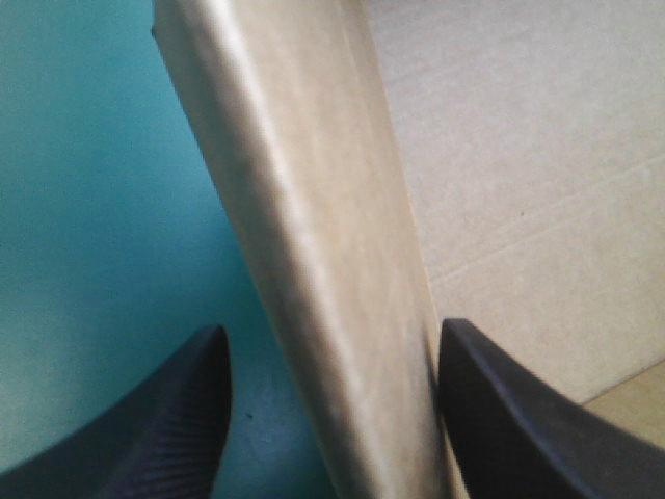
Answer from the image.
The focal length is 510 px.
### Where along the depth axis is the spot at pixel (289, 410), counting from the camera?
a. 136.1 centimeters
b. 81.2 centimeters
c. 48.4 centimeters
d. 28.9 centimeters
d

### distance camera the spot at pixel (144, 269)
a. 28.5 centimeters
b. 7.3 centimeters
c. 11.5 centimeters
d. 18.1 centimeters
a

### Along the viewing direction, how far away is the spot at pixel (549, 463)?
a. 6.4 centimeters
b. 13.7 centimeters
a

### Along the viewing direction, how far away is the spot at pixel (24, 179)?
a. 28.1 centimeters
b. 50.3 centimeters
c. 15.7 centimeters
a

### What distance separates the spot at pixel (286, 422) from the camera?
a. 50.2 centimeters
b. 28.8 centimeters
c. 87.7 centimeters
b

### How far does the spot at pixel (102, 29) lie from the point of view of this shot?
a. 4.1 centimeters
b. 29.7 centimeters
c. 15.3 centimeters
d. 7.9 centimeters
b

### Measure the straight-line distance from the spot at pixel (286, 422) to the spot at pixel (144, 269).
a. 11.6 centimeters
b. 6.5 centimeters
a

